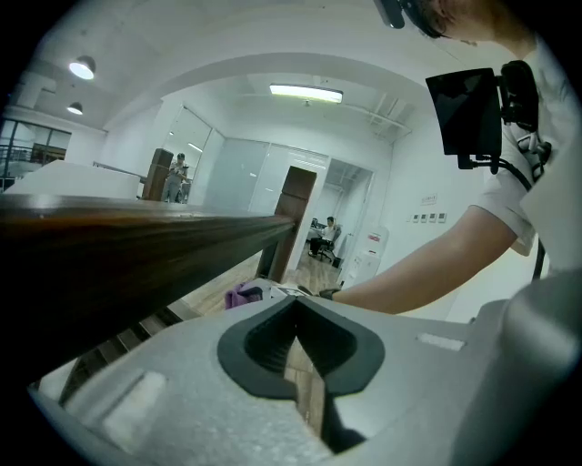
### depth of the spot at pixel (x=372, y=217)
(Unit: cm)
231.2 centimeters

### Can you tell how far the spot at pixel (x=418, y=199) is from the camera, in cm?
128.0 centimeters

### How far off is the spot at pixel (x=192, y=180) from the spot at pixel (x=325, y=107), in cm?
313.9 centimeters

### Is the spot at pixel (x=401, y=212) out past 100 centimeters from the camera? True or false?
true

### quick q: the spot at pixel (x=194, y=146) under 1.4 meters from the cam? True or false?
false

